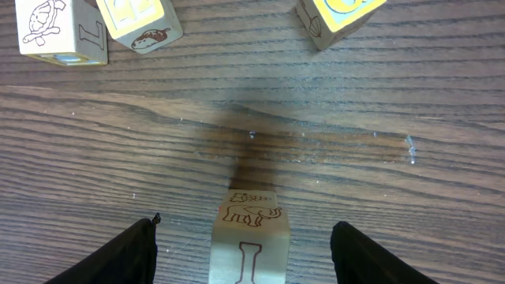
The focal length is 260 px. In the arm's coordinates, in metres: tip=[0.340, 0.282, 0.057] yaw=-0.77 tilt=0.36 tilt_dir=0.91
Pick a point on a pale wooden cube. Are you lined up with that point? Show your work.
Pale wooden cube: pixel (251, 232)
Going straight down, the gripper lands at: (249, 234)
Error right in the image ≈ 0.001 m
Error up in the image ≈ 0.001 m
Image right, in the arm's axes = (cos(yaw), sin(yaw)) = (cos(-0.77), sin(-0.77)) = (0.718, -0.696)
Image up, in the arm's axes = (-sin(yaw), cos(yaw)) = (0.696, 0.718)
Move = error right × image right + error up × image up = 0.001 × (0.718, -0.696) + 0.001 × (0.696, 0.718) = (0.001, 0.000) m
Target = tip + move = (0.340, 0.282) + (0.001, 0.000) = (0.341, 0.282) m
Length of the move = √(0.001² + 0.000²) = 0.001 m
Lined up (within 0.02 m)? 0.001 < 0.02, so yes
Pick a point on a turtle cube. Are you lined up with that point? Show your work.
Turtle cube: pixel (61, 35)
Going straight down, the gripper lands at: (249, 234)
Error right in the image ≈ -0.098 m
Error up in the image ≈ 0.086 m
Image right, in the arm's axes = (cos(yaw), sin(yaw)) = (cos(-0.77), sin(-0.77)) = (0.718, -0.696)
Image up, in the arm's axes = (-sin(yaw), cos(yaw)) = (0.696, 0.718)
Move = error right × image right + error up × image up = -0.098 × (0.718, -0.696) + 0.086 × (0.696, 0.718) = (-0.011, 0.130) m
Target = tip + move = (0.340, 0.282) + (-0.011, 0.130) = (0.329, 0.412) m
Length of the move = √((-0.011)² + 0.130²) = 0.130 m
Lined up (within 0.02 m)? 0.130 ≥ 0.02, so no
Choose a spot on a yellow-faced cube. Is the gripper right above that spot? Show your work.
Yellow-faced cube: pixel (332, 18)
Going straight down, the gripper lands at: (249, 234)
Error right in the image ≈ 0.037 m
Error up in the image ≈ 0.090 m
Image right, in the arm's axes = (cos(yaw), sin(yaw)) = (cos(-0.77), sin(-0.77)) = (0.718, -0.696)
Image up, in the arm's axes = (-sin(yaw), cos(yaw)) = (0.696, 0.718)
Move = error right × image right + error up × image up = 0.037 × (0.718, -0.696) + 0.090 × (0.696, 0.718) = (0.089, 0.039) m
Target = tip + move = (0.340, 0.282) + (0.089, 0.039) = (0.429, 0.321) m
Length of the move = √(0.089² + 0.039²) = 0.097 m
Lined up (within 0.02 m)? 0.097 ≥ 0.02, so no
